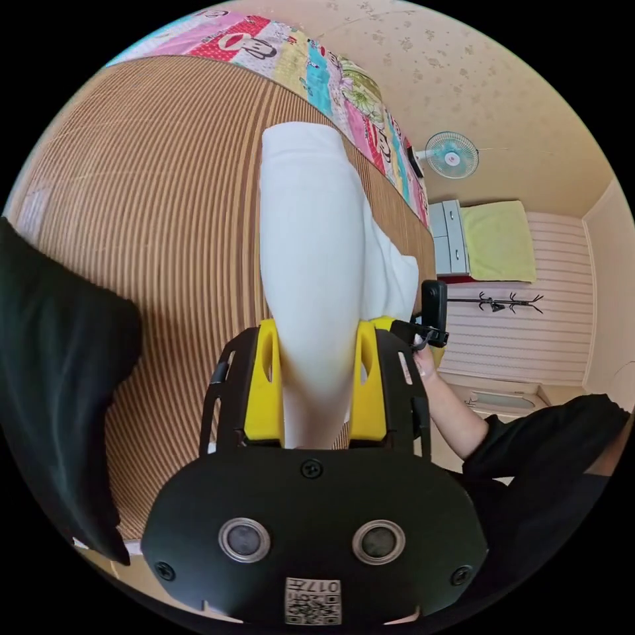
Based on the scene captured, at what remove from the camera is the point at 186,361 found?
0.163 meters

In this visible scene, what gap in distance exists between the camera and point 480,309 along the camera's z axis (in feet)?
5.509

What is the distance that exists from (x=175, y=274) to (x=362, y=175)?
0.517m

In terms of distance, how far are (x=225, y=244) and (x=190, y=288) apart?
6.2cm

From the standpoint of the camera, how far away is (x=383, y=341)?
101 millimetres

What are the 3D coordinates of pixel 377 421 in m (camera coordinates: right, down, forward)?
(0.022, 0.038, 0.066)

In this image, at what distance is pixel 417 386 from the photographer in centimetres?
7.8

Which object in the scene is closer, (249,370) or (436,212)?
(249,370)

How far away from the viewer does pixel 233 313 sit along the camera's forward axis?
0.199 meters

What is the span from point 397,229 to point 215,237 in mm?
612

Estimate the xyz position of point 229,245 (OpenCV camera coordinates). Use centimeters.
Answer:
(-10.4, -8.9, 18.5)

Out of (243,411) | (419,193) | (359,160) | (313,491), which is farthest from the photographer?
(419,193)

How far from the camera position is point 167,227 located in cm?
12.9

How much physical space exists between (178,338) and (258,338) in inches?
4.83

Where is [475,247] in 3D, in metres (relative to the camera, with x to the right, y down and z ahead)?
(1.670, -0.828, 1.498)

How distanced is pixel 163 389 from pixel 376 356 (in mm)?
203

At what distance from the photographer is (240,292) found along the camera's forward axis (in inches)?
8.00

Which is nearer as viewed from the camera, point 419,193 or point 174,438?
point 174,438

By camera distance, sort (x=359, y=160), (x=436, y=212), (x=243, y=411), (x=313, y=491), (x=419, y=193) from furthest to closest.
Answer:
(x=436, y=212), (x=419, y=193), (x=359, y=160), (x=243, y=411), (x=313, y=491)

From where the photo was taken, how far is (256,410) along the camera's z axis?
0.224ft

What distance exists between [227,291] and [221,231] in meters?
0.069

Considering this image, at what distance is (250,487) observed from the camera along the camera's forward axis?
4.0cm
